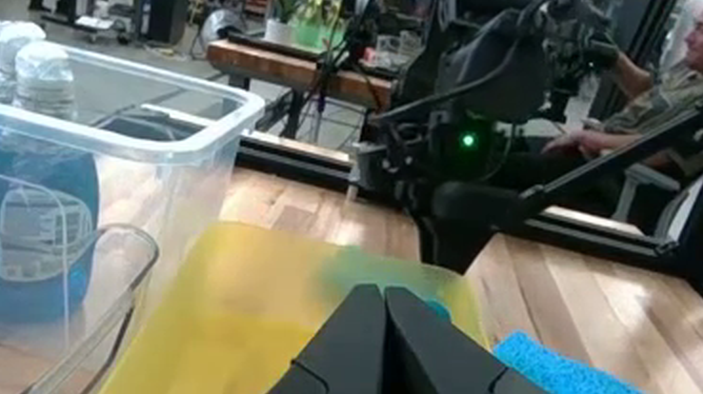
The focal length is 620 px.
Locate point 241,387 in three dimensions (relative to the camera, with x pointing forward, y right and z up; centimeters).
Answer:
(37.9, -6.9, -11.9)

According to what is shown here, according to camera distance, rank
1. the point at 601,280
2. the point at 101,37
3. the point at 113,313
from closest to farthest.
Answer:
the point at 113,313, the point at 601,280, the point at 101,37

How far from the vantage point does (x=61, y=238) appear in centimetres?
34.6

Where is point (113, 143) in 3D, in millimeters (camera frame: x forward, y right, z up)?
(304, -119, 26)

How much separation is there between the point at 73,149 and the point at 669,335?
1.942ft

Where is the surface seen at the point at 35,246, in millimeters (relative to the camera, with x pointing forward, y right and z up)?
(349, -183, -29)

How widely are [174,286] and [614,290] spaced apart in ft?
1.802

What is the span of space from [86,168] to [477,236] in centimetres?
30.5

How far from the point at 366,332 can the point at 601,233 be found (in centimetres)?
84.6

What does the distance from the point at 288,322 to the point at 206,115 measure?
16.6 cm

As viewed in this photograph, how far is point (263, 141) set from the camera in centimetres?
92.1

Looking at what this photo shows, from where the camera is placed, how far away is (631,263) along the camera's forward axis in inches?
32.50

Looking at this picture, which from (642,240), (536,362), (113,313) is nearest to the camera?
(113,313)

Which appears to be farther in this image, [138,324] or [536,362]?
[536,362]

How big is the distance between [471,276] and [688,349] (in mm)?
223

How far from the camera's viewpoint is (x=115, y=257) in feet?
1.172

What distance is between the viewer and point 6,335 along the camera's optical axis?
37.0cm

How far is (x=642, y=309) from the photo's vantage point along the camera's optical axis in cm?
69.1

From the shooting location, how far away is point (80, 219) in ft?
1.123

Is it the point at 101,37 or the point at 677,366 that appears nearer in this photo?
the point at 677,366

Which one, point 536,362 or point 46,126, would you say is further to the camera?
point 536,362

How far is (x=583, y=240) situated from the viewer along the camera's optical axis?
0.825m

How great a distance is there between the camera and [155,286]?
398 millimetres
